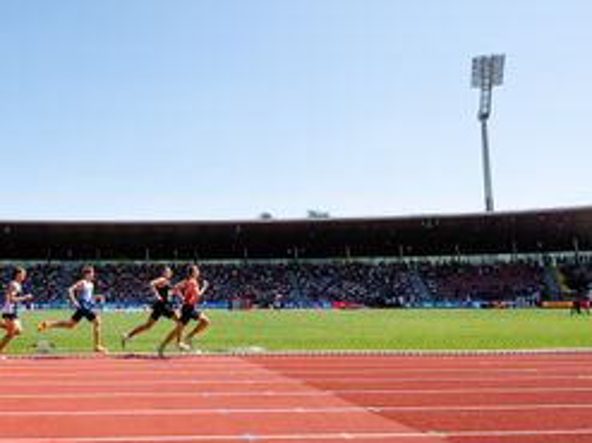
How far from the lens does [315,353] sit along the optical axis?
15.3 meters

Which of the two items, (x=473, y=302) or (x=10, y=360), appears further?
(x=473, y=302)

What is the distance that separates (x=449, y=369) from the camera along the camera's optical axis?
13.3 m

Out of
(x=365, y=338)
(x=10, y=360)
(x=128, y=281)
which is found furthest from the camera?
(x=128, y=281)

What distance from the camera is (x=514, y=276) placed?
64175 millimetres

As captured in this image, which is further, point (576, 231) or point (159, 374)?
point (576, 231)

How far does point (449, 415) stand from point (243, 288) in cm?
5341

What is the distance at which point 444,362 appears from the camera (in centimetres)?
1450

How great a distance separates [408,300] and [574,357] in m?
45.7

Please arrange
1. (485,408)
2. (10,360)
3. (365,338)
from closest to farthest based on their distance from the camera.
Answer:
(485,408), (10,360), (365,338)

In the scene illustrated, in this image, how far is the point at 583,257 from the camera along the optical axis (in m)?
66.0

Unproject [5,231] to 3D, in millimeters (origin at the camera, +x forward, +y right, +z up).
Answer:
(55789, -22780, -976)

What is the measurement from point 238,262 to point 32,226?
60.0 feet

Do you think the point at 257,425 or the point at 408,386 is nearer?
the point at 257,425

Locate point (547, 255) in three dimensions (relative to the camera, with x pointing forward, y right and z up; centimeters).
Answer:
(6637, 1967, -237)

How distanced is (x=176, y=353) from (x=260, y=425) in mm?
7964

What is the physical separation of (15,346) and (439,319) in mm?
22603

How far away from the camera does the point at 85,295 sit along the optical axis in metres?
14.7

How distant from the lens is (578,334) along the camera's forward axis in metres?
23.4

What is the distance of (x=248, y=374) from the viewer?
39.0 feet

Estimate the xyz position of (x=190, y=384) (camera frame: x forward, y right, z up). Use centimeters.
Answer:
(1070, -153, -228)

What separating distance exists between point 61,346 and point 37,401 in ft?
26.2

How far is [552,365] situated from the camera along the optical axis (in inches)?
558
